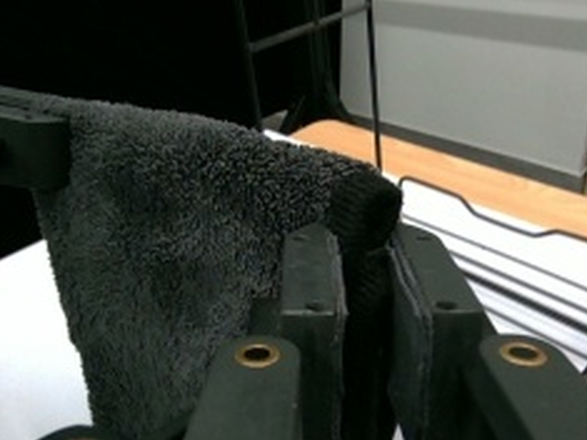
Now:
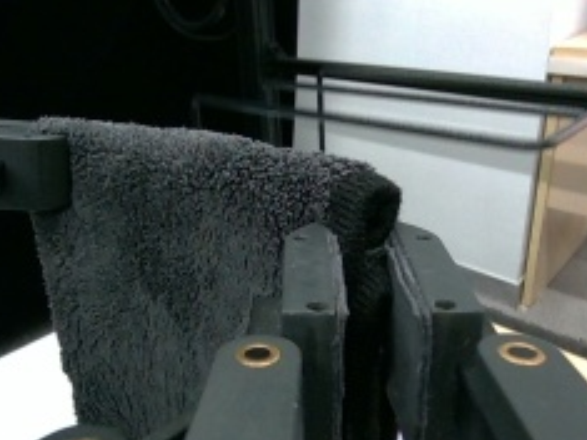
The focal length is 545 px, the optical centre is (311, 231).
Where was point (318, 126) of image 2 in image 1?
[366, 17]
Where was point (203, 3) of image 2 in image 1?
out of view
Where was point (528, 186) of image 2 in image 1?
out of view
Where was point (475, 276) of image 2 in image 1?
[534, 169]
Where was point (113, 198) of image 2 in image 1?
moved
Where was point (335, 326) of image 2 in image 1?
on the gripper
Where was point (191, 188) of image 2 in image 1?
moved
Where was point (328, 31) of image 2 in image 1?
out of view
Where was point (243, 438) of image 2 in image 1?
on the gripper
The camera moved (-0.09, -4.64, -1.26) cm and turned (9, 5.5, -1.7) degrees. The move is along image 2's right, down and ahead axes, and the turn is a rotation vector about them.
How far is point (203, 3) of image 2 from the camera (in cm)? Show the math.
Same point in image 1: out of view, so can't triangulate
Estimated depth ≈ 153.9 cm
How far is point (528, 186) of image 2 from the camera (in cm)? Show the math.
Same point in image 1: out of view, so can't triangulate
Estimated depth ≈ 144.7 cm
